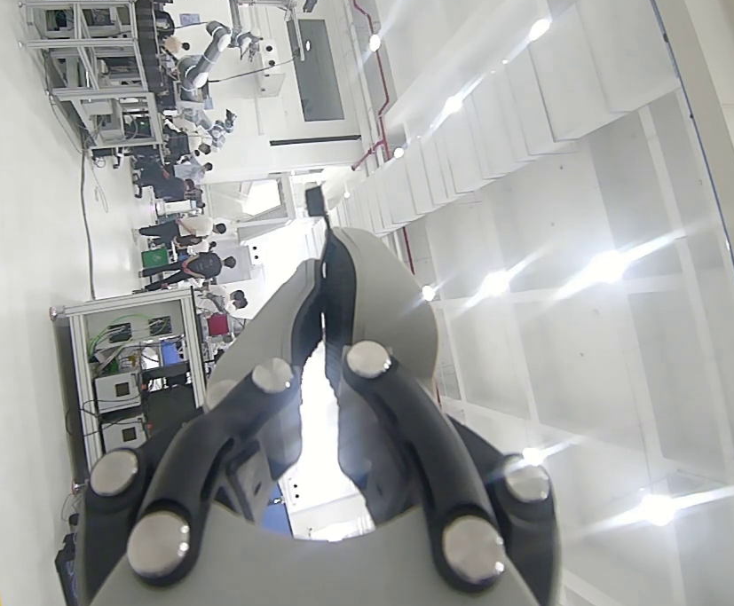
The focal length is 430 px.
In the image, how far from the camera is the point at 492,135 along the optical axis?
402.5 cm

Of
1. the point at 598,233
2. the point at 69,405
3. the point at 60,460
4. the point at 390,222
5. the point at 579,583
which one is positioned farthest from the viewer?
the point at 390,222

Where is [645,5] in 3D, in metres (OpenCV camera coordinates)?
(1.815, -1.907, 2.695)

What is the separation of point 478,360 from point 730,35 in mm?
3712

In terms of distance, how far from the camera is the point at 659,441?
11.987ft

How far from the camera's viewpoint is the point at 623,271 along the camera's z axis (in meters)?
3.631

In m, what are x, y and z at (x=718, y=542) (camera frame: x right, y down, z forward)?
(2.528, 1.714, 3.384)

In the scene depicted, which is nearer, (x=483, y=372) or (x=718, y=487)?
(x=718, y=487)

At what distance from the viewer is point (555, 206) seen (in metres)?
4.038

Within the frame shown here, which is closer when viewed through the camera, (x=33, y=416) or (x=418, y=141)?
(x=33, y=416)

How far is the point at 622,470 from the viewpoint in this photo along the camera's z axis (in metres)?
3.992

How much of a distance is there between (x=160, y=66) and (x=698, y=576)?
5.739 meters

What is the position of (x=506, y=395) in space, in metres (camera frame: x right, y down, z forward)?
(1.584, 1.001, 5.090)

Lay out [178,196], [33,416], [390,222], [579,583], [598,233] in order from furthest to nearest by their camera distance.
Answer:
[390,222], [178,196], [579,583], [598,233], [33,416]

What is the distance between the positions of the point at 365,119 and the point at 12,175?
488.9 centimetres

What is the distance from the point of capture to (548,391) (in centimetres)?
457.6

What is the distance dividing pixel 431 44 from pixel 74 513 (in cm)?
566.1

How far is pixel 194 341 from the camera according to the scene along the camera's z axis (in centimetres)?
299.6

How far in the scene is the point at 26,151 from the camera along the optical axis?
2412mm

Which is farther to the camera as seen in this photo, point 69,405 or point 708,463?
point 708,463

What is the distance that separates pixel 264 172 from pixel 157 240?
1.755 m

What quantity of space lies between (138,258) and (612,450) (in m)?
5.588

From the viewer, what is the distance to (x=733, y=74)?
239.6cm
